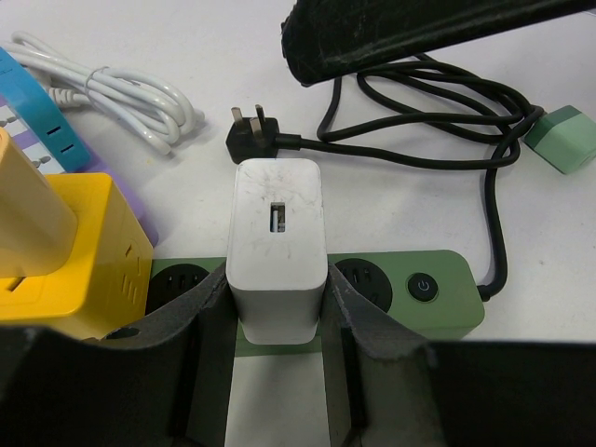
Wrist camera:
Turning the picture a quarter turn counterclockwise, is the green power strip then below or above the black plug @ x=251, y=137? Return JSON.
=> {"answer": "above"}
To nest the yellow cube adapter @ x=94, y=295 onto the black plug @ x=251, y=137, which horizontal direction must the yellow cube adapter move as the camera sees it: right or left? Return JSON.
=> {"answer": "right"}
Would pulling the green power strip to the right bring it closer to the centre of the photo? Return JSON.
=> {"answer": "no"}
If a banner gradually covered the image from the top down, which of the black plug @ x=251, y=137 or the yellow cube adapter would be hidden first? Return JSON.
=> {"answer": "the black plug"}
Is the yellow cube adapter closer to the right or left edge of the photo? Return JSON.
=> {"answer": "left"}
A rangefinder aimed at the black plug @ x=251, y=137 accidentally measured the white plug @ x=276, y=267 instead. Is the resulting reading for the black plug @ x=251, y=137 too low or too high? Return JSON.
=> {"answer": "too low"}
